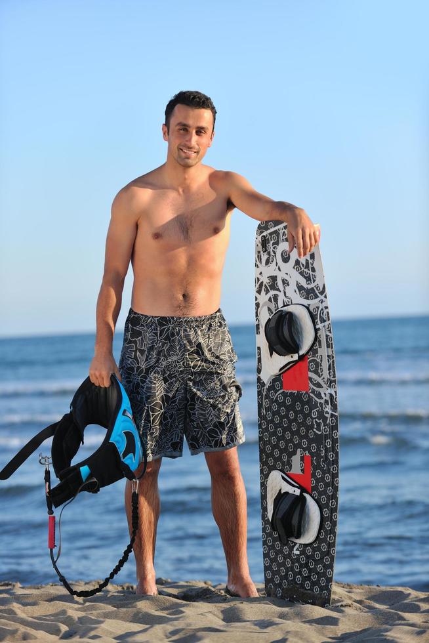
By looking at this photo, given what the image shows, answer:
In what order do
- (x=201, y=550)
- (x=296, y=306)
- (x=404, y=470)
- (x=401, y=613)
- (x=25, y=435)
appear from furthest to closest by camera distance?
(x=25, y=435) → (x=404, y=470) → (x=201, y=550) → (x=296, y=306) → (x=401, y=613)

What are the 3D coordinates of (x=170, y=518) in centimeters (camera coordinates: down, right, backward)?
(156, -35, -1178)

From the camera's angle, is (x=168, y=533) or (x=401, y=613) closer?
(x=401, y=613)

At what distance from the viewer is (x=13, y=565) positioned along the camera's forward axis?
9289 millimetres

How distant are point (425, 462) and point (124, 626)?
11.0 metres

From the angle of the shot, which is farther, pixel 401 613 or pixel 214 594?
pixel 214 594

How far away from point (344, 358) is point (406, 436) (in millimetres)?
28582

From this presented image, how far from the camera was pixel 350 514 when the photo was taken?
1147 centimetres

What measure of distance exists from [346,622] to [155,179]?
7.65 ft

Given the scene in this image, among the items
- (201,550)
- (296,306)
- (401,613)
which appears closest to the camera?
(401,613)

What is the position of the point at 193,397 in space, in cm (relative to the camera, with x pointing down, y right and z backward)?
(34, -9, -674)

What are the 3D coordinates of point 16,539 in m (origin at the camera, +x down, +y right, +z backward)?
(1.56, -1.41, -10.61)

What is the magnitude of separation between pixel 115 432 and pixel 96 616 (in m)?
0.74

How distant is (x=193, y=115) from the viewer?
6.65m

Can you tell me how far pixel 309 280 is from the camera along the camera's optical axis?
6891mm

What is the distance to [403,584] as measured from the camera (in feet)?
27.4

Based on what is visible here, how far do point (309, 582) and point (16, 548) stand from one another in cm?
400

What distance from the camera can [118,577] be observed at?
903cm

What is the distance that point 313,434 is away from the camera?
6758mm

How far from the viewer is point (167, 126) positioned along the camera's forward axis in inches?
270

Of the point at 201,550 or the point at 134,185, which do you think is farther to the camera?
the point at 201,550

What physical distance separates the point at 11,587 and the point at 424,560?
9.01ft

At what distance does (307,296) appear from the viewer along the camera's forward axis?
6.91 metres
